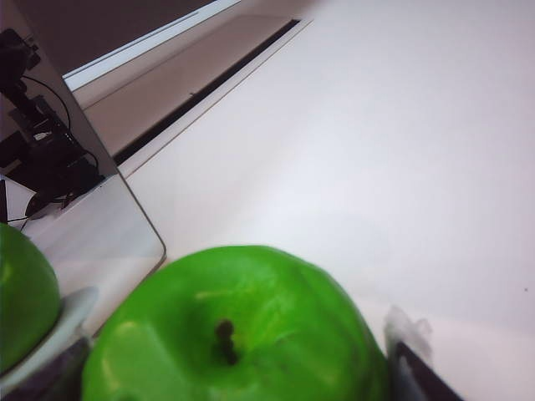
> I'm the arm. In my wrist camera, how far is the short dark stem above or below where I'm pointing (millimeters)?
7 mm up
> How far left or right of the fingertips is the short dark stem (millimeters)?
3 mm left
